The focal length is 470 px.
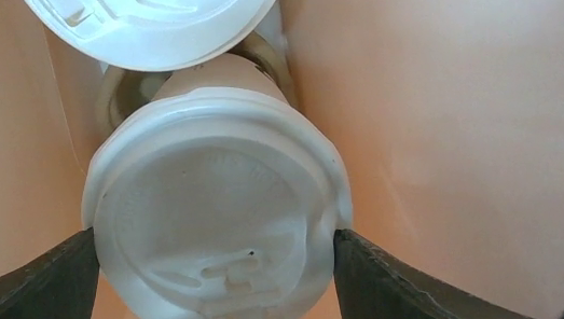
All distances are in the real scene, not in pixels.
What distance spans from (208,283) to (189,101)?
0.06 m

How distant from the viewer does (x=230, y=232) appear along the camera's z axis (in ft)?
0.47

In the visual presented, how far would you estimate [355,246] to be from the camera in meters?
0.13

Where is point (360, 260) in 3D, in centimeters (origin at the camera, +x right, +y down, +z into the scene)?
(1.9, 2.6, 12.0)

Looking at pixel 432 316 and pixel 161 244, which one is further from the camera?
pixel 161 244

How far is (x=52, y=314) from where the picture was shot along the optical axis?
9.6cm

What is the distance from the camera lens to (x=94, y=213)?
13.9 centimetres

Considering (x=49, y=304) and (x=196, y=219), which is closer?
(x=49, y=304)

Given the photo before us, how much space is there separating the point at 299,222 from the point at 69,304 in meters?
0.07

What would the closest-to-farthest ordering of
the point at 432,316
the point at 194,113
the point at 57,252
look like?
the point at 432,316 → the point at 57,252 → the point at 194,113

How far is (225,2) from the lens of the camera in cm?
14.2

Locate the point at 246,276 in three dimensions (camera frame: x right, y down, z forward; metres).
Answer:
(-0.012, 0.038, 0.149)

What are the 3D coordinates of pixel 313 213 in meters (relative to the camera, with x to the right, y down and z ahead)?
(0.009, 0.017, 0.145)

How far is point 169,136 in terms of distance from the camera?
0.13m

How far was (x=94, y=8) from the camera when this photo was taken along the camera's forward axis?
0.14 meters

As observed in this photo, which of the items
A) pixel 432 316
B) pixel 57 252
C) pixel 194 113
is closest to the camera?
pixel 432 316

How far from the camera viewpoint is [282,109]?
0.453ft

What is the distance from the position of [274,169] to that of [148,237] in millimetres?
45

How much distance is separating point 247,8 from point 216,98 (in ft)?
0.10

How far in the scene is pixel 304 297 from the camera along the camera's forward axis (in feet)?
0.50

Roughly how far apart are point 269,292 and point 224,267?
17 mm

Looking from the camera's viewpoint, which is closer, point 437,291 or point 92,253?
point 437,291

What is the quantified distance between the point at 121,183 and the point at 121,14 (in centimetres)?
5.2
